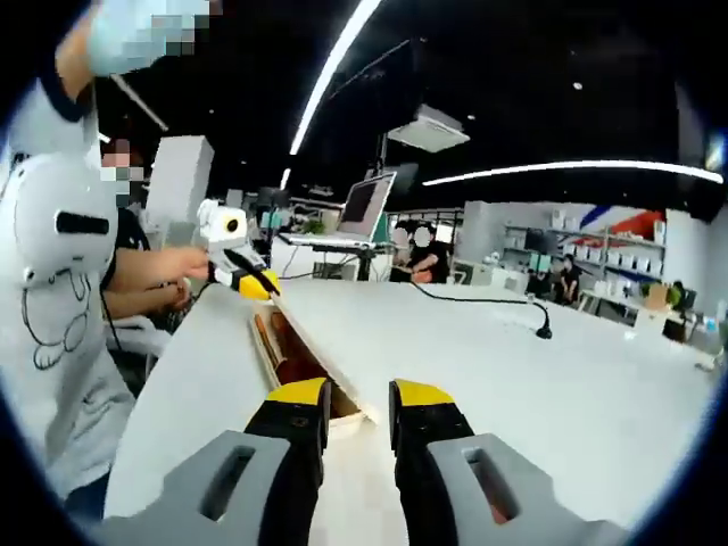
1. Which is at a greater distance from the camera, pixel (429, 381) or pixel (276, 382)?
pixel (429, 381)
2. Distance between pixel (276, 382) and pixel (554, 292) please
Report lengths in centimeters. No need to be exact. Don't use digits.
four hundred fifty-one centimetres
3. What's the range from the camera to pixel (554, 292), in centimeters? No need to be exact. Don't use digits.
three hundred fourteen centimetres
